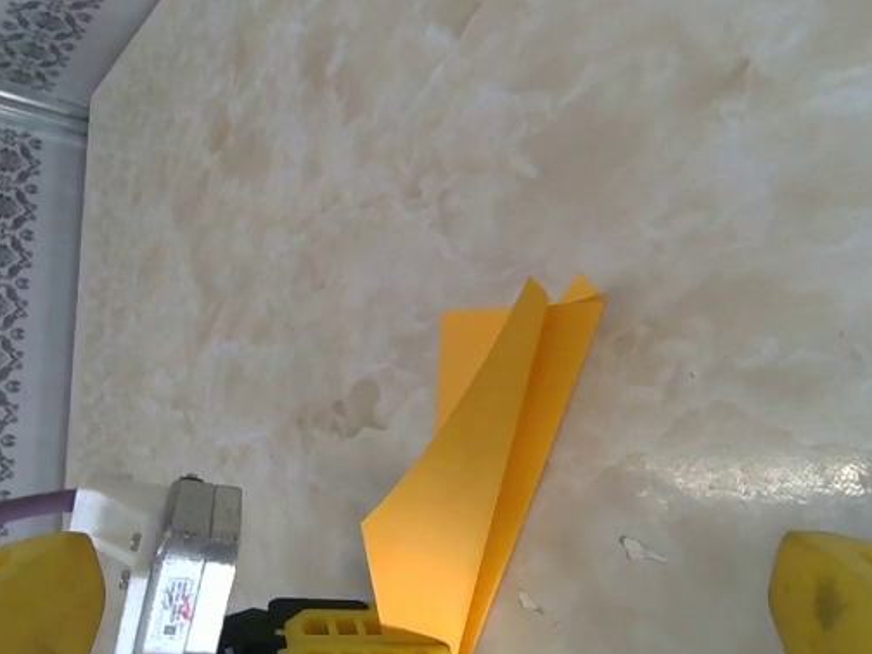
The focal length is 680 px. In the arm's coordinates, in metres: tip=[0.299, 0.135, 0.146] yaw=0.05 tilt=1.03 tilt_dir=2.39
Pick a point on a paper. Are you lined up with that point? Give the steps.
Paper: pixel (442, 535)
Going straight down, the gripper lands at: (817, 511)
Error right in the image ≈ -0.115 m
Error up in the image ≈ -0.012 m
Image right, in the arm's axes = (cos(yaw), sin(yaw)) = (cos(0.05), sin(0.05)) = (0.999, 0.050)
Image up, in the arm's axes = (-sin(yaw), cos(yaw)) = (-0.050, 0.999)
Move = error right × image right + error up × image up = -0.115 × (0.999, 0.050) + (-0.012) × (-0.050, 0.999) = (-0.114, -0.018) m
New position = tip + move = (0.299, 0.135) + (-0.114, -0.018) = (0.185, 0.117) m
Distance to move = √((-0.114)² + (-0.018)²) = 0.115 m
Lined up (within 0.02 m)? 0.115 ≥ 0.02, so no
